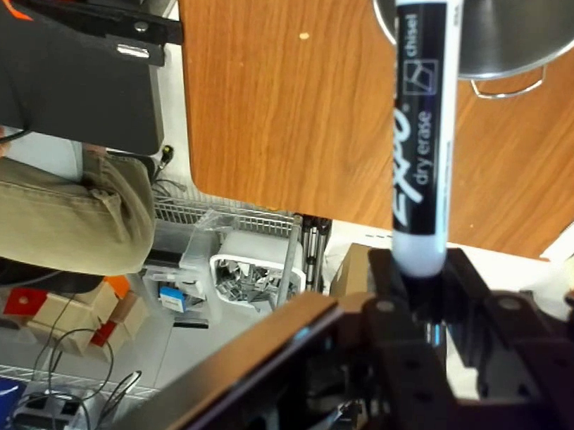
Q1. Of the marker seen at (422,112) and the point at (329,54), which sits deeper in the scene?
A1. The point at (329,54)

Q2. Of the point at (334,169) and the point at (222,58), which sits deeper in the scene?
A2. The point at (334,169)

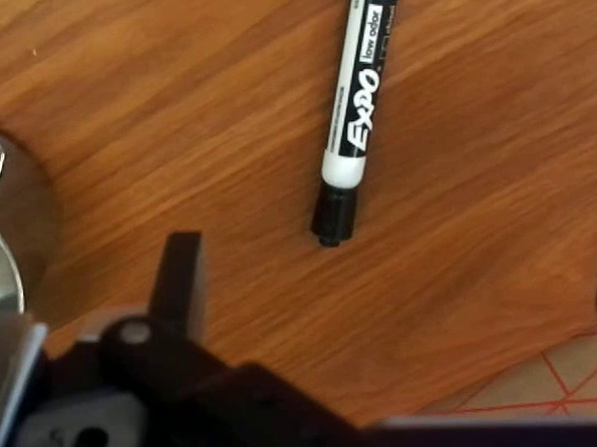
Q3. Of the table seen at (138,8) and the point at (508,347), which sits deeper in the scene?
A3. The point at (508,347)

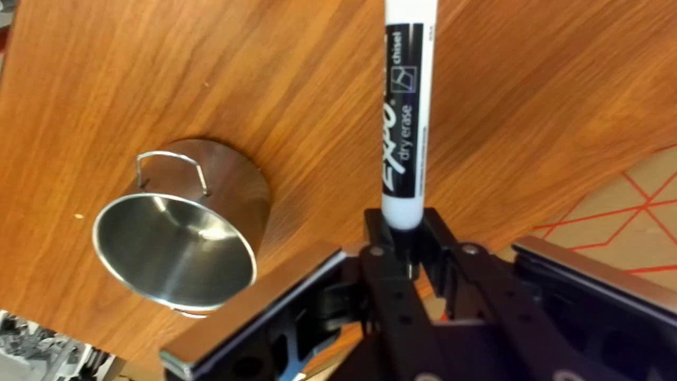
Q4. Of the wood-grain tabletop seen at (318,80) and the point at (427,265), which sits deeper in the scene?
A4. The wood-grain tabletop seen at (318,80)

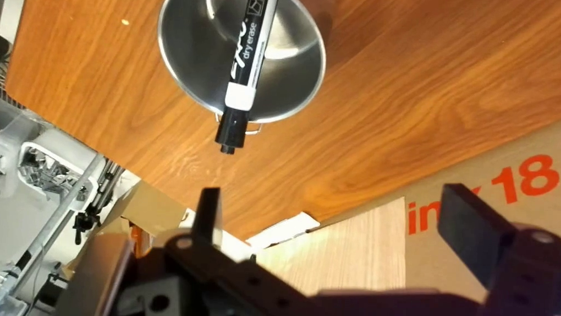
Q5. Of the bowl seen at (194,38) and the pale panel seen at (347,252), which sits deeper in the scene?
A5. The pale panel

